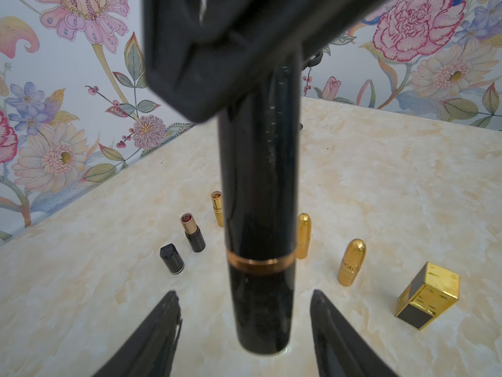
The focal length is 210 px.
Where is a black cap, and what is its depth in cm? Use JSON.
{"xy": [170, 255], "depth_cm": 27.0}
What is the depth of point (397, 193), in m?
0.345
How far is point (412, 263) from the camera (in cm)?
26.5
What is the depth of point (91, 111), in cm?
43.5
